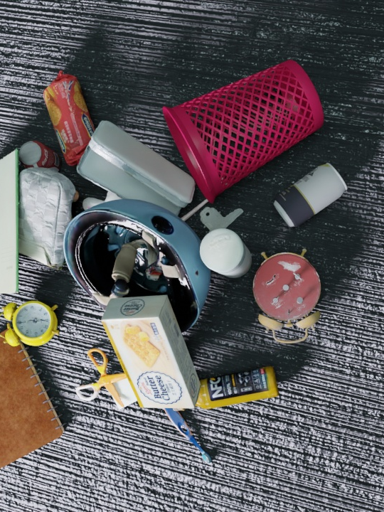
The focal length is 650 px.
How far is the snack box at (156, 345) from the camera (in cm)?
108.0
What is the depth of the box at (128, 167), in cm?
117.6
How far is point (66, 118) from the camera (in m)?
1.183
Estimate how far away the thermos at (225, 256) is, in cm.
106.7
